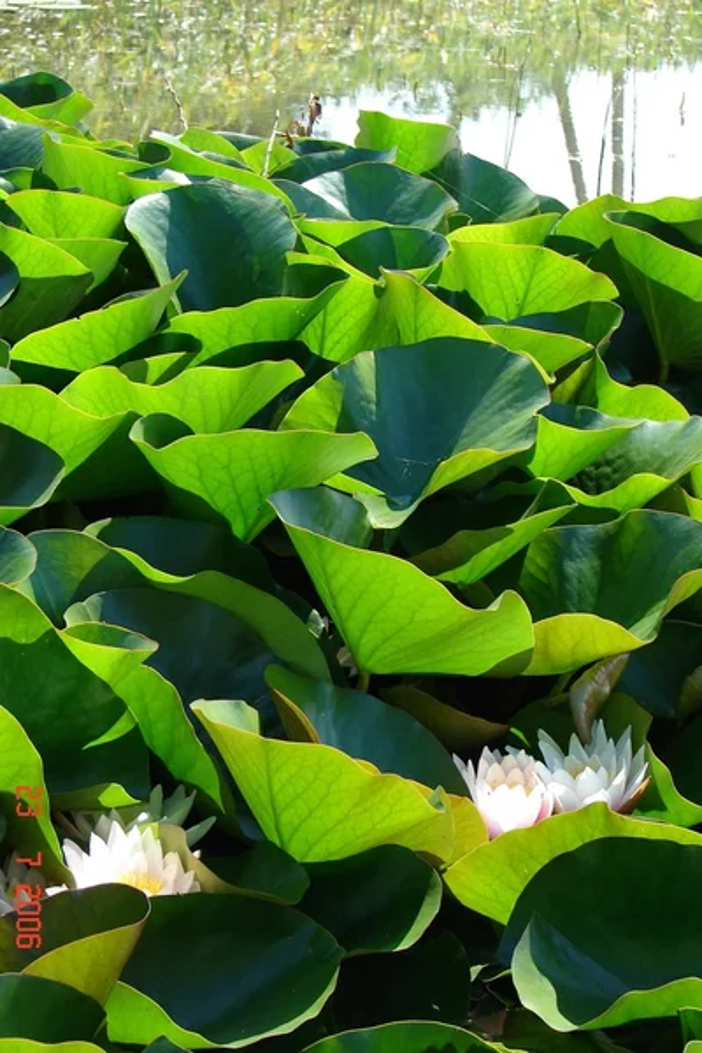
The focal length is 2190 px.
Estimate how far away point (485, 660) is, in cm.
190.9
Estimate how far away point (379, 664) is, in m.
1.93
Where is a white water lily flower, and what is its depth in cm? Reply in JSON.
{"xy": [127, 860], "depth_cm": 174.0}
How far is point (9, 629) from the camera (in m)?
1.81
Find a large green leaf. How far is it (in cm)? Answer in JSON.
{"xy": [427, 411], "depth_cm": 218.2}
